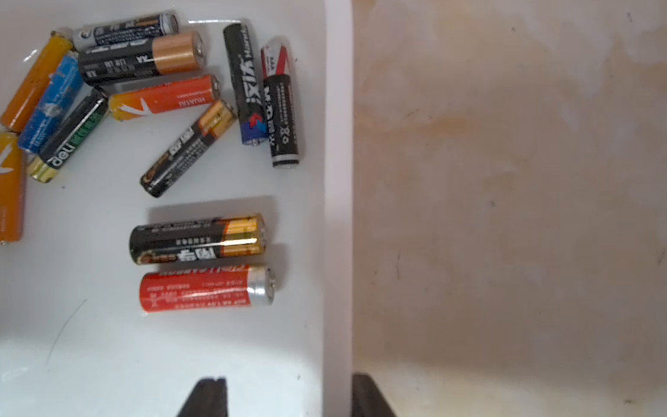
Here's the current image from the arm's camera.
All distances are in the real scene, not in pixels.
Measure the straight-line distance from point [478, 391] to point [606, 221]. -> approx. 0.068 metres
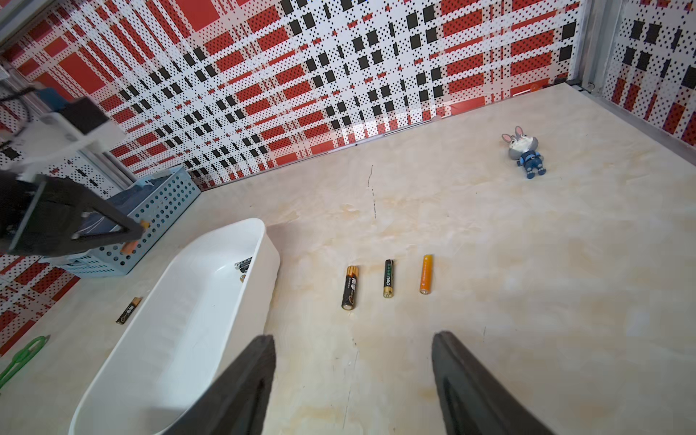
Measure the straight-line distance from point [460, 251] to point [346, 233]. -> approx. 0.161 metres
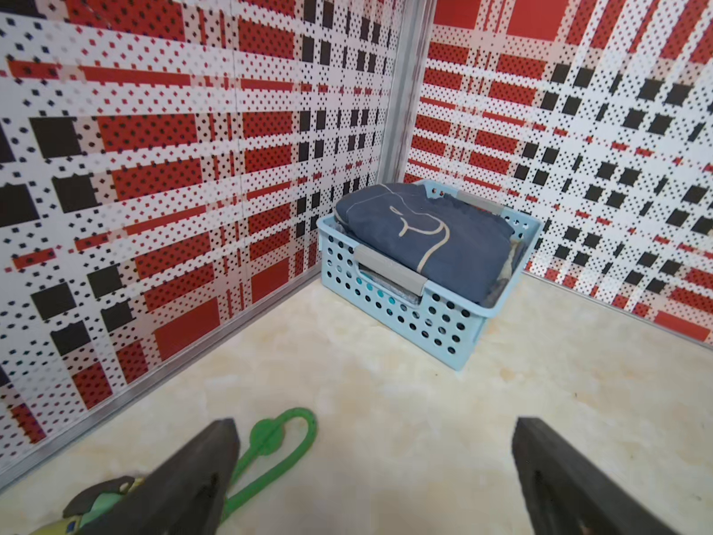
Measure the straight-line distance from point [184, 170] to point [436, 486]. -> approx. 0.310 metres
